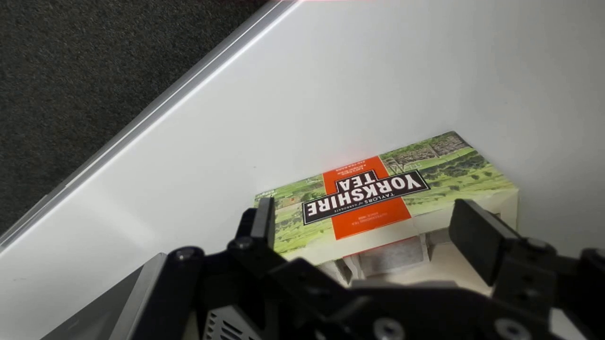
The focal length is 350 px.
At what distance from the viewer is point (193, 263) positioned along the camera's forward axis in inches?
4.07

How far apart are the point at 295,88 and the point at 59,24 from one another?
3.646 ft

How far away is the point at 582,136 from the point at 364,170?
0.854ft

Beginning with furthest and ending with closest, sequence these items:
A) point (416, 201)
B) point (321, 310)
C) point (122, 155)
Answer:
point (122, 155)
point (416, 201)
point (321, 310)

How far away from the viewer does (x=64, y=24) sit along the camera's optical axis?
3.547 ft

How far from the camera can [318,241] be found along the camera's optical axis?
0.31 metres

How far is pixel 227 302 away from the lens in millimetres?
116

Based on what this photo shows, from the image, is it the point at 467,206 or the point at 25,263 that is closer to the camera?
the point at 467,206

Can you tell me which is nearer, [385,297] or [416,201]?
[385,297]

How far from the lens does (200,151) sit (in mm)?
380

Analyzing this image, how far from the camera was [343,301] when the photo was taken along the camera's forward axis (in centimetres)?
8.1

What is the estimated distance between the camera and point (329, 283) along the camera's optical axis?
8.9 cm

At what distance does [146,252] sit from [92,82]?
974 millimetres

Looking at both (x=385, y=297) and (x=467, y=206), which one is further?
(x=467, y=206)

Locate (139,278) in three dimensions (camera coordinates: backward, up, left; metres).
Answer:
(-0.410, -0.128, 0.193)

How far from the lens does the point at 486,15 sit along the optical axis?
327 mm

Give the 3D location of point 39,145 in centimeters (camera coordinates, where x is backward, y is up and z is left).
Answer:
(-128.5, 9.7, 97.3)

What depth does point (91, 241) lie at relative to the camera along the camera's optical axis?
0.44 m

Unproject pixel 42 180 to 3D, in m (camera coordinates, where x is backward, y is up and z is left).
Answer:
(-1.363, -0.035, 1.018)

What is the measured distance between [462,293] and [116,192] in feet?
1.31

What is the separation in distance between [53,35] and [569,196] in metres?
1.38

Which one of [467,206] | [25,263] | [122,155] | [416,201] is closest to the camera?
[467,206]

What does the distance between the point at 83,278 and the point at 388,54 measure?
481mm
